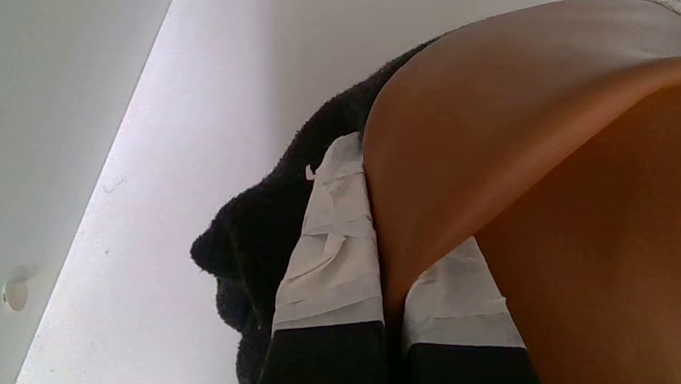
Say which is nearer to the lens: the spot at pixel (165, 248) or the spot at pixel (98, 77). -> spot at pixel (98, 77)
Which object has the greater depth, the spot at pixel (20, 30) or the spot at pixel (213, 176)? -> spot at pixel (213, 176)
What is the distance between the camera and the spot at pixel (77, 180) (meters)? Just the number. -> 0.262
